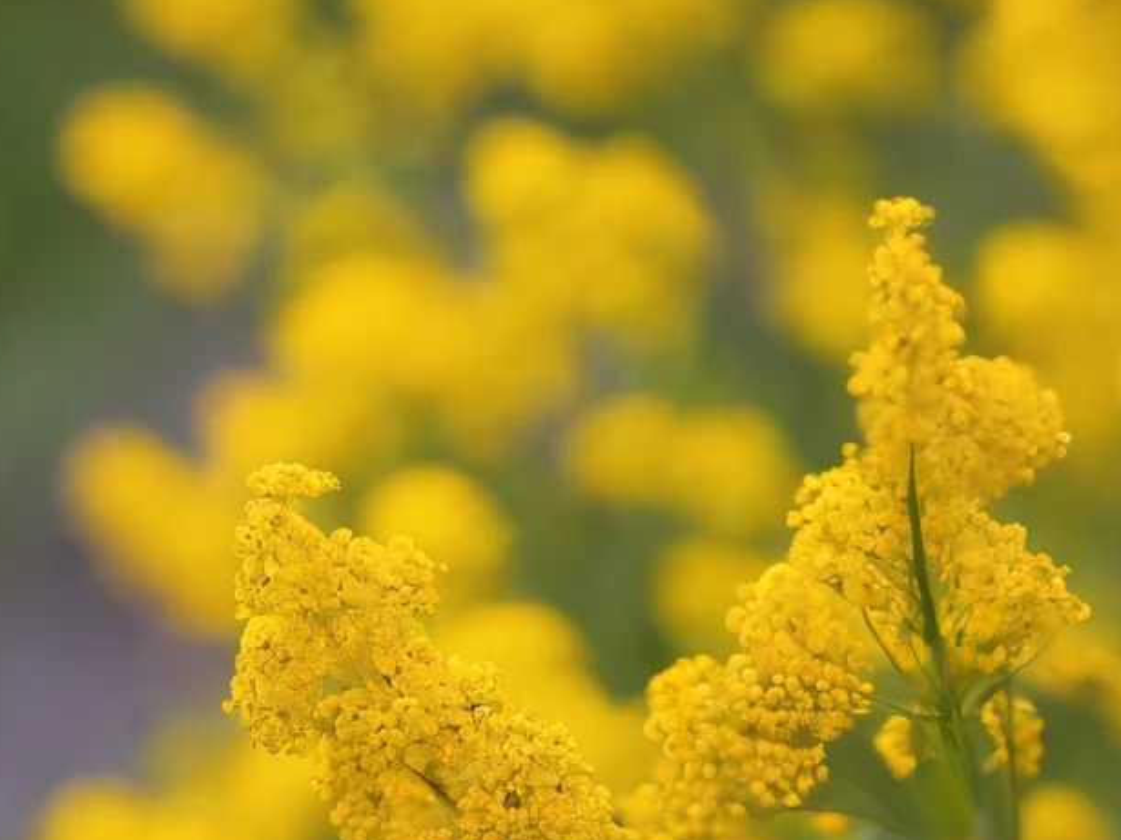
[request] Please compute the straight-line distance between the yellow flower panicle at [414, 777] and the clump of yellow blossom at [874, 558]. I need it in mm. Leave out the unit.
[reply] 63
